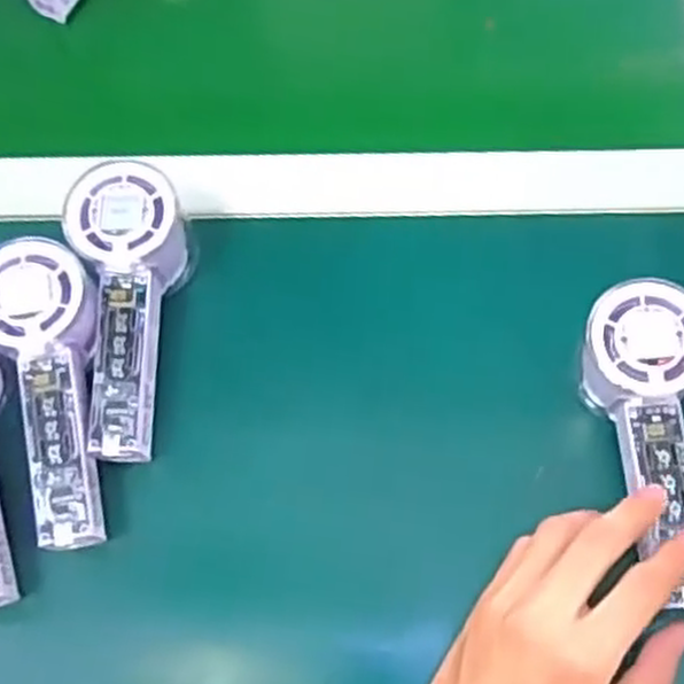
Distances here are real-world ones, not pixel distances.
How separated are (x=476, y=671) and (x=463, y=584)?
7.2 cm

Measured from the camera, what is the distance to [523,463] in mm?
455

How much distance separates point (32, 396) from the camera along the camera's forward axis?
44.0cm

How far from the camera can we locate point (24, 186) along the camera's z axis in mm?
594

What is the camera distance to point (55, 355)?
444 millimetres

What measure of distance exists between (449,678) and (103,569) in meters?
0.181

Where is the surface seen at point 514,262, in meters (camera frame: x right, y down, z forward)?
(0.100, -0.046, 0.517)

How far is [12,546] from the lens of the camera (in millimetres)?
443

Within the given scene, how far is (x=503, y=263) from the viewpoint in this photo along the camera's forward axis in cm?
51.8

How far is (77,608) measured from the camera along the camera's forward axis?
1.455 feet

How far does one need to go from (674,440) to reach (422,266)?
0.177 meters

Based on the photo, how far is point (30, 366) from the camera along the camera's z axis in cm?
44.3

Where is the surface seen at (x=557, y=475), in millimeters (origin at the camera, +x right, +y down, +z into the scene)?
(109, 68, 449)

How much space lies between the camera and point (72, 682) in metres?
0.436

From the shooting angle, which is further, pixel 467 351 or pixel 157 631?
pixel 467 351

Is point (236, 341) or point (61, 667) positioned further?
point (236, 341)

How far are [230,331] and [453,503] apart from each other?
0.504ft

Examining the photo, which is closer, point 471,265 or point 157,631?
point 157,631

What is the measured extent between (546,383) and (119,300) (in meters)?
0.229

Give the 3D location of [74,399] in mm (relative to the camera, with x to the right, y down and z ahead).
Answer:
(-131, 29, 442)

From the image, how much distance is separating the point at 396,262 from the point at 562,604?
0.760 feet
